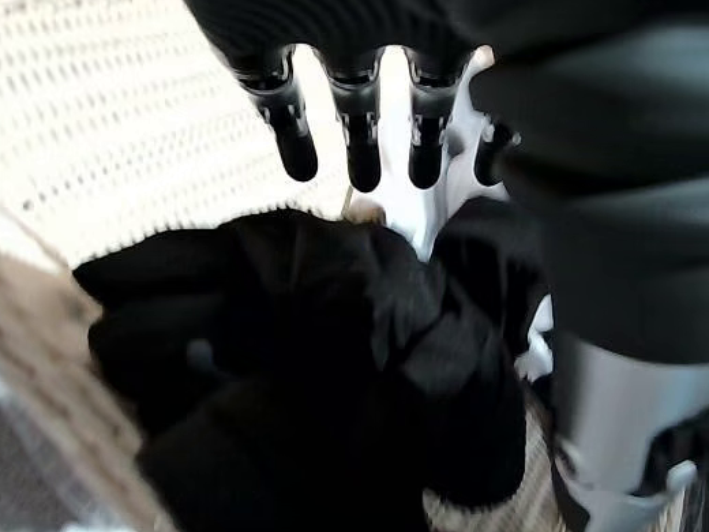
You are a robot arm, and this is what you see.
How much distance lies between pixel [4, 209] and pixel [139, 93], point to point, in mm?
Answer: 89
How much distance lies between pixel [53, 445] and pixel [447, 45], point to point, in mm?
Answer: 236
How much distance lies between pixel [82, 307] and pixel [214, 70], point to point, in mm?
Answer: 165
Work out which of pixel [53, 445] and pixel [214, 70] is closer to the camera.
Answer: pixel [53, 445]
